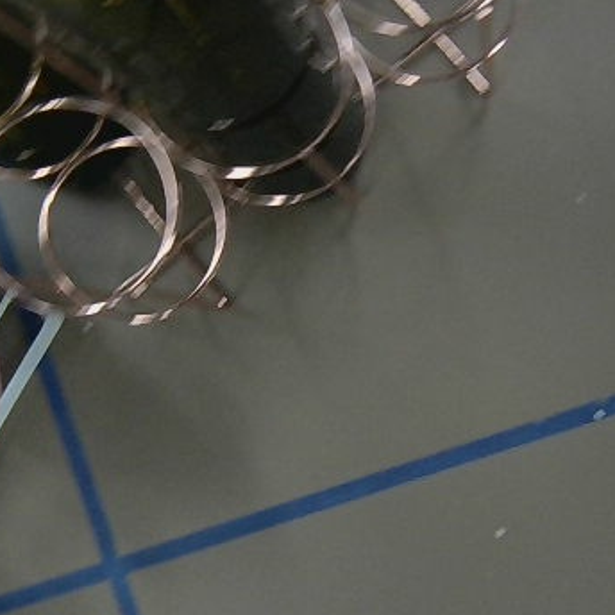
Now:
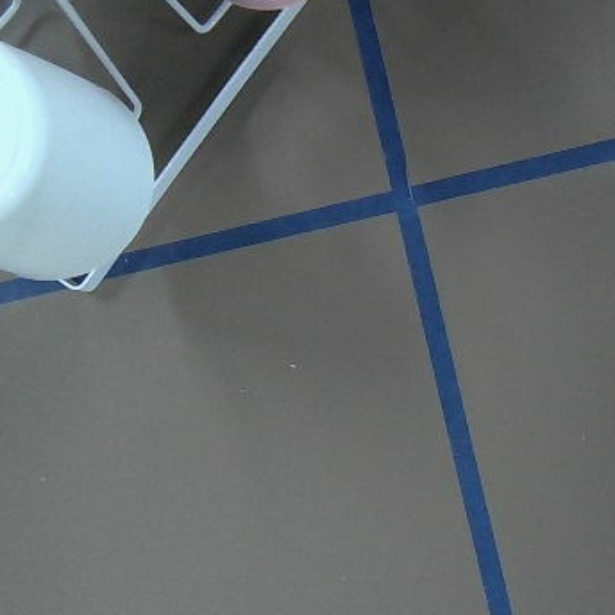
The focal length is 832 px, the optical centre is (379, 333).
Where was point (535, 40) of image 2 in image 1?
[210, 419]
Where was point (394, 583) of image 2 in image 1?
out of view
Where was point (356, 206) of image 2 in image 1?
[74, 578]
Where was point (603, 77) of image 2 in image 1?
[272, 448]
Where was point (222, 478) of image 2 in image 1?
out of view
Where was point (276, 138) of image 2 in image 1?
[2, 524]
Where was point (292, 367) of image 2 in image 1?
out of view
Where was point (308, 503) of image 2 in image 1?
out of view
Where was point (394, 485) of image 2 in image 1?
out of view
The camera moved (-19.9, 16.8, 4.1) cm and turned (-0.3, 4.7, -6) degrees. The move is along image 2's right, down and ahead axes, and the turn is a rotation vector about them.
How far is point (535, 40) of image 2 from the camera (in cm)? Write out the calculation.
In image 1: (210, 419)
Lens distortion: small
Without the rotation = (210, 419) rotated by (0.3, -4.7, 6) degrees = (130, 394)
Parallax in x = 130 − 535 = -405 px
Pixels from centre = 130 − 379 = -249 px
Depth = (focal length × move right − pixels from centre × move ahead) / parallax = (832 × (-19.9) − (-249) × 4.1) / (-405) = (-16556.8 − (-1020.9)) / (-405) = -15535.9 / (-405) = 38.4 cm
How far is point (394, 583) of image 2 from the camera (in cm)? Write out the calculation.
In image 1: out of view, so can't triangulate
Depth by eye ≈ 38.3 cm
